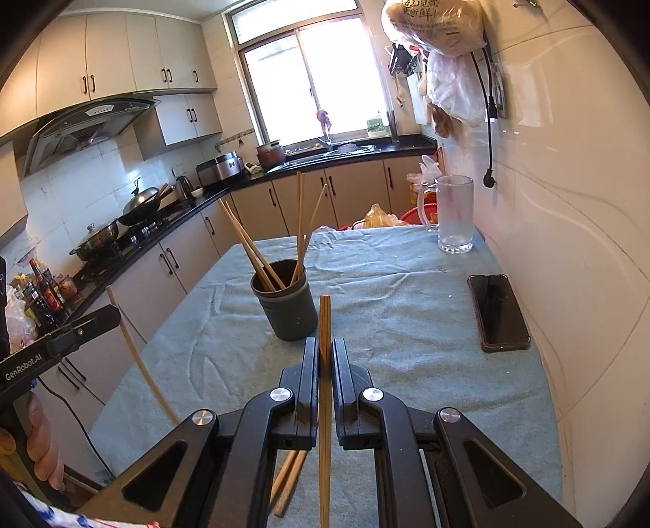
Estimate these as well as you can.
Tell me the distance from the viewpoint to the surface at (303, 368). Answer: about 9 centimeters
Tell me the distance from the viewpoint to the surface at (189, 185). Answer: about 171 centimeters
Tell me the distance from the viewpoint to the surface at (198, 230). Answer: about 137 centimeters
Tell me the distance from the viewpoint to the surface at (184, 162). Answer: about 181 centimeters
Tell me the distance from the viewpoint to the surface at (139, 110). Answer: about 91 centimeters
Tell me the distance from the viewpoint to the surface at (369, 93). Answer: about 157 centimeters
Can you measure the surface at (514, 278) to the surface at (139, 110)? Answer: about 190 centimeters
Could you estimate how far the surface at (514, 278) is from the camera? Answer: about 51 centimeters
